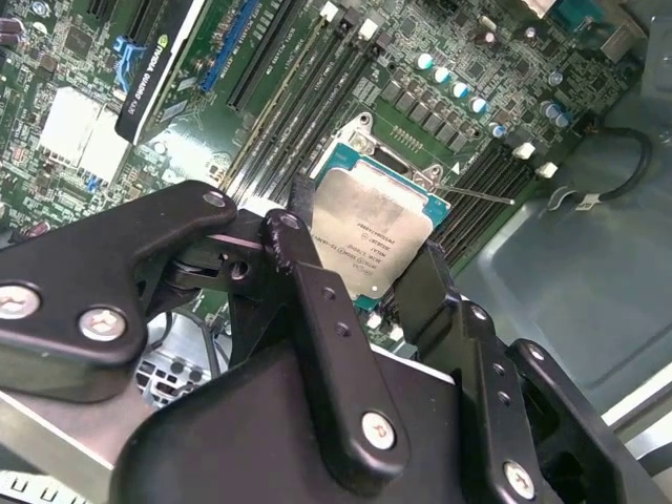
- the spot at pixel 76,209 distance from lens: 0.271 meters
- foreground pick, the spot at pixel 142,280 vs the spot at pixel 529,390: the spot at pixel 142,280
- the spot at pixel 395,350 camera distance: 0.322 meters
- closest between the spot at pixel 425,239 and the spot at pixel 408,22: the spot at pixel 425,239
